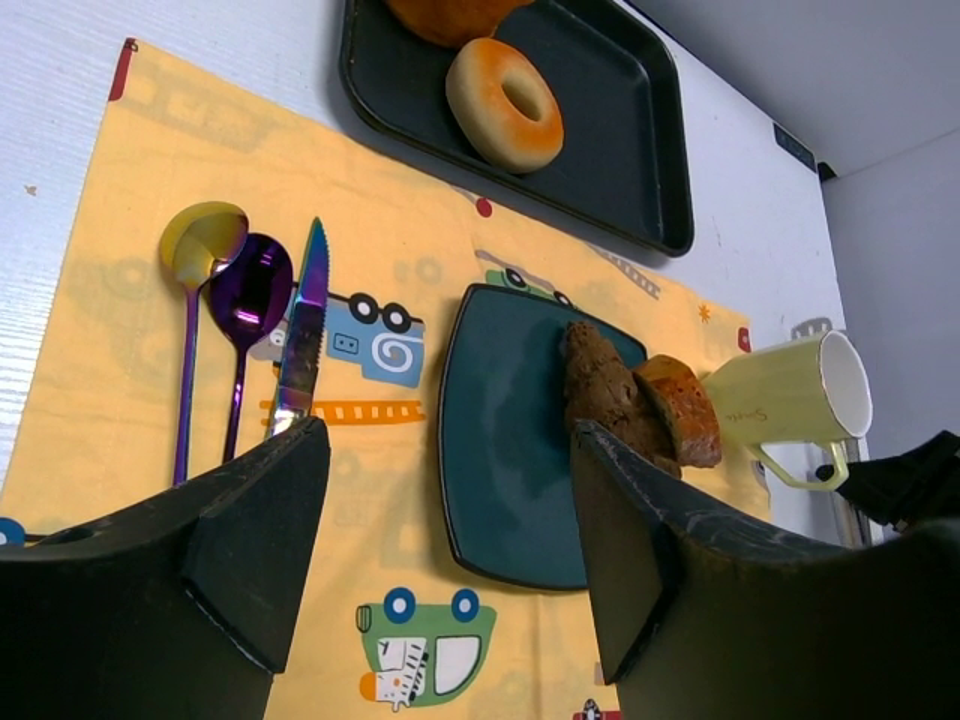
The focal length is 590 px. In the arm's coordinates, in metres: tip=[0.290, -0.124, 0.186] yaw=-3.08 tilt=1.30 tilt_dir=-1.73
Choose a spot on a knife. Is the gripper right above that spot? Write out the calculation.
Knife: at (300, 330)
Where the gripper would land: (240, 495)
Gap right in the picture: about 0.018 m
Gap up in the picture: about 0.086 m
Picture right, in the arm's axes = (cos(yaw), sin(yaw)) = (cos(-3.08), sin(-3.08)) = (-0.998, -0.062)
Picture up, in the arm's axes = (-sin(yaw), cos(yaw)) = (0.062, -0.998)
Move = gap right * picture right + gap up * picture up = 0.018 * (-0.998, -0.062) + 0.086 * (0.062, -0.998) = (-0.013, -0.087) m
Goal = tip + move = (0.290, -0.124) + (-0.013, -0.087) = (0.277, -0.211) m
Distance to move = sqrt((-0.013)^2 + (-0.087)^2) = 0.088 m
Lined up (within 0.02 m)? 0.088 >= 0.02, so no
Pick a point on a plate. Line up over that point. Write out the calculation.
Plate: at (503, 450)
Where the gripper would land: (240, 495)
Gap right in the picture: about 0.145 m
Gap up in the picture: about 0.035 m
Picture right, in the arm's axes = (cos(yaw), sin(yaw)) = (cos(-3.08), sin(-3.08)) = (-0.998, -0.062)
Picture up, in the arm's axes = (-sin(yaw), cos(yaw)) = (0.062, -0.998)
Move = gap right * picture right + gap up * picture up = 0.145 * (-0.998, -0.062) + 0.035 * (0.062, -0.998) = (-0.143, -0.044) m
Goal = tip + move = (0.290, -0.124) + (-0.143, -0.044) = (0.147, -0.168) m
Distance to move = sqrt((-0.143)^2 + (-0.044)^2) = 0.150 m
Lined up before moving (within 0.02 m)? 0.150 >= 0.02, so no
